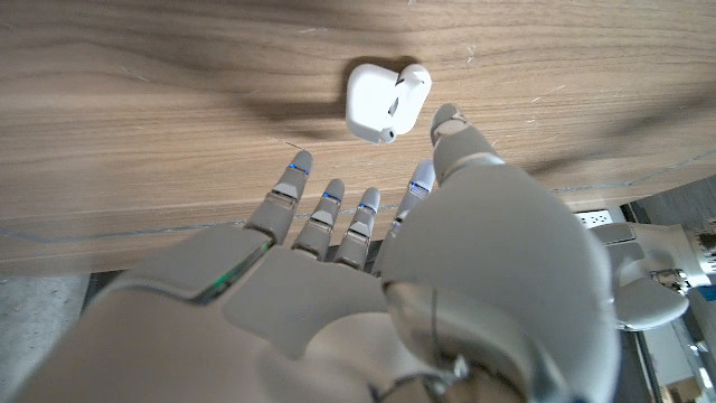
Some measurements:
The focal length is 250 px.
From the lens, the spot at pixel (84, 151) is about 19.7 cm away.
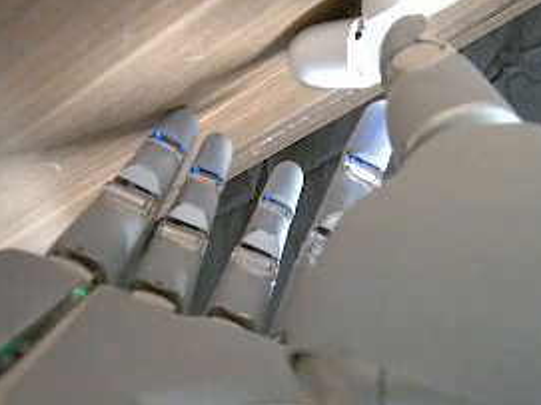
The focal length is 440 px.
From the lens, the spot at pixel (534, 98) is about 68.7 cm away.
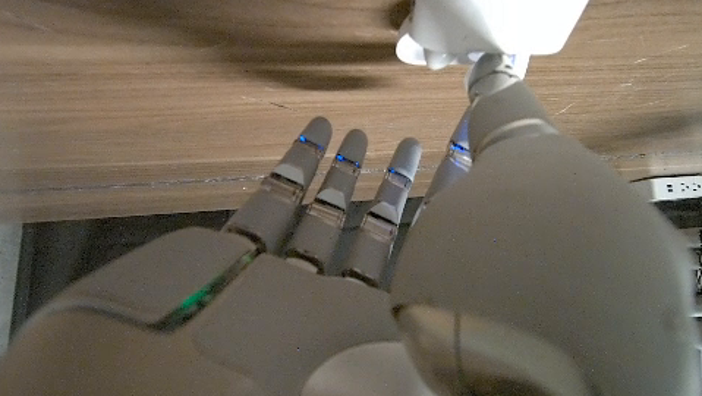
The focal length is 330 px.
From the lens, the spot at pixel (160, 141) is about 26.4 cm away.
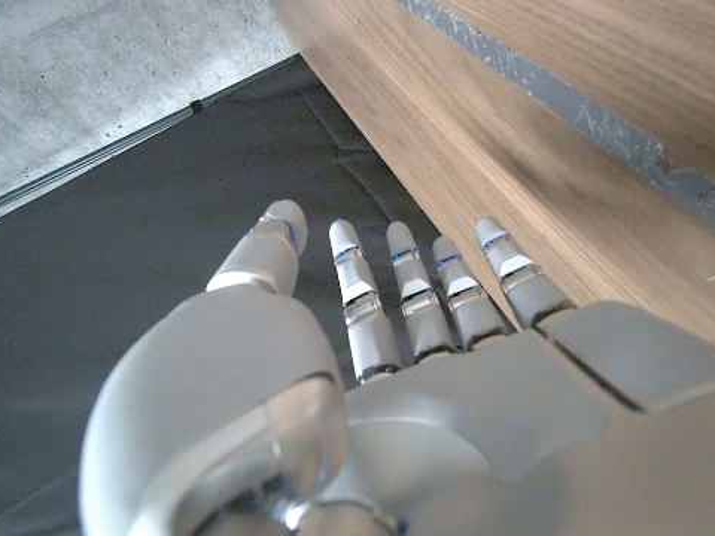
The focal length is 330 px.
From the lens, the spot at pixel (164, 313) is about 57.0 cm away.
